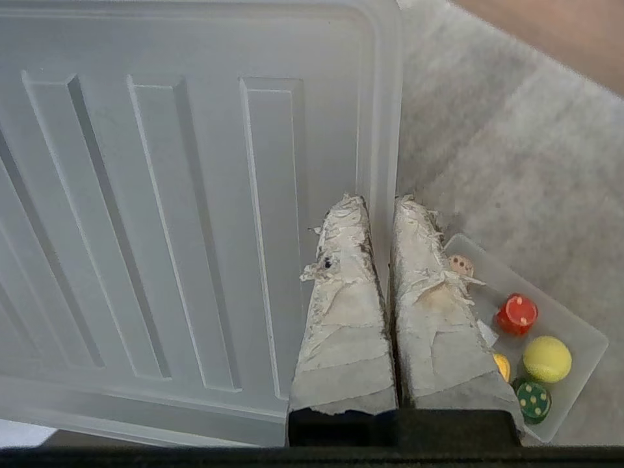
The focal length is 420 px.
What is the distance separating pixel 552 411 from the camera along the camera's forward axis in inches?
23.78

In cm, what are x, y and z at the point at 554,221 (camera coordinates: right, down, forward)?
(43.7, -2.1, 72.4)

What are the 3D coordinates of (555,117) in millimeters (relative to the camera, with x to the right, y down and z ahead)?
(493, -236, 812)

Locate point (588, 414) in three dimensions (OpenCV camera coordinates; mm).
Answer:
(418, 273, 599)

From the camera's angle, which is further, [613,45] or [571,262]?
[613,45]

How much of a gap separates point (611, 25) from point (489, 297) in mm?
730

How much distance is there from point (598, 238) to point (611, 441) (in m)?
0.331

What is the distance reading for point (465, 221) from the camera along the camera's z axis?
739 mm

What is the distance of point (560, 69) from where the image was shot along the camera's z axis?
860 millimetres

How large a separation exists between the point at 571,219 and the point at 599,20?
1.746 feet

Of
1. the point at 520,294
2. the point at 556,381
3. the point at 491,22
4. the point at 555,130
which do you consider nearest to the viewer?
the point at 556,381

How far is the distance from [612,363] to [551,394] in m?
0.115

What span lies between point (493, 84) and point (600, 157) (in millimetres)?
258

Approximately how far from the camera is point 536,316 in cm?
61.2

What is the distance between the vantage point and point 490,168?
779 millimetres

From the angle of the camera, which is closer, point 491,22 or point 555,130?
point 555,130

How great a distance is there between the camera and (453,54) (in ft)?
2.952

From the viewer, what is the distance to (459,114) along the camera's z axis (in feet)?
2.733

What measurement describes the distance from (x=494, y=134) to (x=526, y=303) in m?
0.362

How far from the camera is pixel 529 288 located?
680 mm

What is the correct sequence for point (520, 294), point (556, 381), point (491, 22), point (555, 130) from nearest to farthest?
point (556, 381) → point (520, 294) → point (555, 130) → point (491, 22)

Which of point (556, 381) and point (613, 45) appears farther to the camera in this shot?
point (613, 45)

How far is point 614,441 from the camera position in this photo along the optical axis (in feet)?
1.866
